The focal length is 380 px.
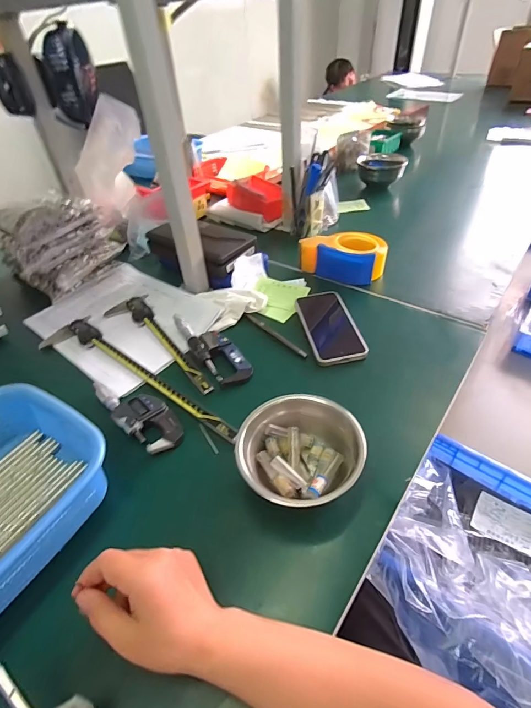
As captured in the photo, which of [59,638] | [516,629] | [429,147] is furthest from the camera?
[429,147]

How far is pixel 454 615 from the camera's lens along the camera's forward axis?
21.42 inches

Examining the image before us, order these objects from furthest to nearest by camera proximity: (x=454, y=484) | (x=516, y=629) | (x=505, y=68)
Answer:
(x=505, y=68) → (x=454, y=484) → (x=516, y=629)

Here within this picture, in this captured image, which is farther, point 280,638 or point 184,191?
point 184,191

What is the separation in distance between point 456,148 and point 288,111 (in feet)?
5.49

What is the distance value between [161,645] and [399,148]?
1.35m

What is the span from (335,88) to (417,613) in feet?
8.17

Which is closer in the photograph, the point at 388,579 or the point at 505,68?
the point at 388,579

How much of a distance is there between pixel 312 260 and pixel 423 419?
35.5 centimetres

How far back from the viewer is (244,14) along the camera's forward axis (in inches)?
68.44

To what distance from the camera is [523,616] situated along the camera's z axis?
20.91 inches

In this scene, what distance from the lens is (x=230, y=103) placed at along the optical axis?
1.94 m

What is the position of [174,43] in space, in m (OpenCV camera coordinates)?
(-0.379, -1.301, 1.579)

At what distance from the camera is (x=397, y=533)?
0.64 m

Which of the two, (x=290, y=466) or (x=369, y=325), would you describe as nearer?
(x=290, y=466)

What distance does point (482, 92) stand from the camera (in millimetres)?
1717

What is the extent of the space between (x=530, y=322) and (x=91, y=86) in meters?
1.55

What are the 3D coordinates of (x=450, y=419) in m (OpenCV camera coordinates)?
(0.827, 0.294, 1.685)

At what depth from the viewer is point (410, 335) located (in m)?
0.55

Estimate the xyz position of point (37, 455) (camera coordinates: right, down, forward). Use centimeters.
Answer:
(-26.8, 11.9, 44.3)

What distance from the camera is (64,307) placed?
0.68 m

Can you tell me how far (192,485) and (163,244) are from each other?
1.592 feet

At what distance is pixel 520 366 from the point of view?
1527mm
